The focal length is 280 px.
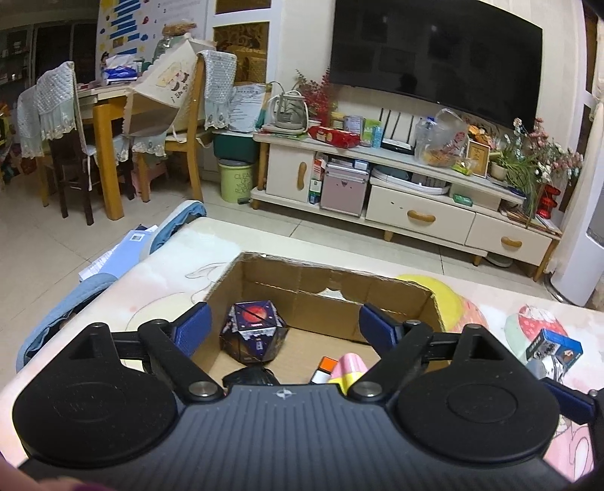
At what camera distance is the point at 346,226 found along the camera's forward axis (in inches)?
56.61

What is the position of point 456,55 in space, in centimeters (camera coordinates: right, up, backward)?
(84.3, 92.3, -99.8)

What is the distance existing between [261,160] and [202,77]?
0.53 metres

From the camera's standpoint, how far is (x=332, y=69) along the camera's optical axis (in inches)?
50.22

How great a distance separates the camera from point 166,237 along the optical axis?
495mm

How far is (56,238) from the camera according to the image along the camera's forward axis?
1.15 m

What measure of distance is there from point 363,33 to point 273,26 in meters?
0.52

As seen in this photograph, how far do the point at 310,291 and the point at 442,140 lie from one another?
1146 mm

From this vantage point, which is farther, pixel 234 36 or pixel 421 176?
pixel 234 36

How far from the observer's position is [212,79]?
1.19 metres

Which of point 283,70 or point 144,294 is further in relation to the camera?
point 283,70

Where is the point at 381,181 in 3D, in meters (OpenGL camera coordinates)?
(0.423, 0.265, -1.224)

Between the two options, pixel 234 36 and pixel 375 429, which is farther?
pixel 234 36

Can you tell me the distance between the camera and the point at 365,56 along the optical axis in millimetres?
1183

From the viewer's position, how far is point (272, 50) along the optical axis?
1.35m

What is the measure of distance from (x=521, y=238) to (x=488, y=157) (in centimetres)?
43.8

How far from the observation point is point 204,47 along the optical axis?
1.16 m

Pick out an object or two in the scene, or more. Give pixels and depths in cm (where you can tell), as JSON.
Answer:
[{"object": "small blue box", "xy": [555, 346]}, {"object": "dark space-printed polyhedron", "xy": [253, 332], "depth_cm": 25.4}, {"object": "TV stand", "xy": [415, 215], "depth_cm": 120.5}, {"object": "cardboard box", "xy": [400, 302], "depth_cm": 26.3}]
